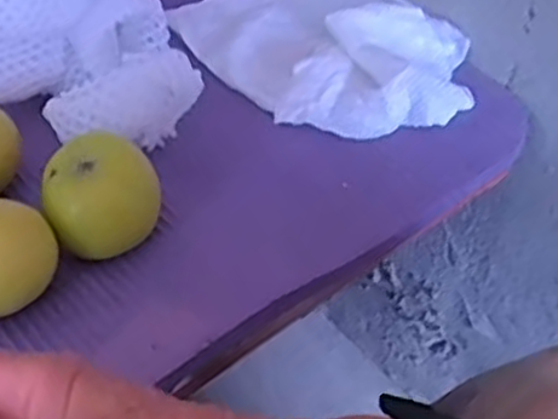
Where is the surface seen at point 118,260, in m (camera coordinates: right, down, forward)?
(-0.088, 0.028, 0.449)

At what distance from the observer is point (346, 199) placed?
487mm

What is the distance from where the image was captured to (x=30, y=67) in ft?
1.63

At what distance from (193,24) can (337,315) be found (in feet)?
1.39

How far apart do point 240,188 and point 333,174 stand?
5.7 centimetres

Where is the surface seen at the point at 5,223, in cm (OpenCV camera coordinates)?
(-13.7, 0.7, 40.9)

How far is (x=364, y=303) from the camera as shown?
85.2 centimetres

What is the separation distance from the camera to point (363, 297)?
0.85 meters

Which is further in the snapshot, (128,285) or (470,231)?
(470,231)

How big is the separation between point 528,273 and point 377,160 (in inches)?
7.94

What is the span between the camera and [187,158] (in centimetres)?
50.6

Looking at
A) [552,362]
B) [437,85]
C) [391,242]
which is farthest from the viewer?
[437,85]

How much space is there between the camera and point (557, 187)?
575 millimetres

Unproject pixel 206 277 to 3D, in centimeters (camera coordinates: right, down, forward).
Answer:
(-3.9, 3.7, 44.2)

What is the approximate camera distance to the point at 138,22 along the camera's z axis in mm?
508

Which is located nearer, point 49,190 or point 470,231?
point 49,190

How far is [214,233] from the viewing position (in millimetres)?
466

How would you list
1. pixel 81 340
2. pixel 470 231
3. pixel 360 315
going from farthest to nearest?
pixel 360 315 > pixel 470 231 > pixel 81 340

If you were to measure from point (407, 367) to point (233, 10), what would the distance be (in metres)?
0.43

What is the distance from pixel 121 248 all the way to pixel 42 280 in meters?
0.04

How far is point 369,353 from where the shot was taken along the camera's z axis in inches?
35.34

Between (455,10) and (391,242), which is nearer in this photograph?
(391,242)

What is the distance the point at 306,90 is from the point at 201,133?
0.08 meters
